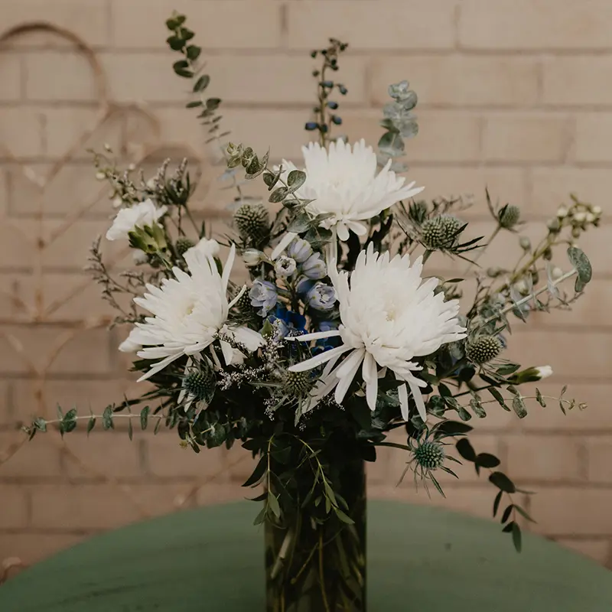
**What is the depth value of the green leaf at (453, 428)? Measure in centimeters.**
83.3 cm.

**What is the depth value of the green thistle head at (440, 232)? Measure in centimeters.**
82.7 cm.

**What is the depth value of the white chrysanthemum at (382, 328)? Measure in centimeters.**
74.7 cm.

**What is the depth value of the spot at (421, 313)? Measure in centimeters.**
75.7 cm.

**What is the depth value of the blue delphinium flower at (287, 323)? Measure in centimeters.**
80.4 cm.

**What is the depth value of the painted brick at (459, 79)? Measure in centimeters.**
133.8 cm.

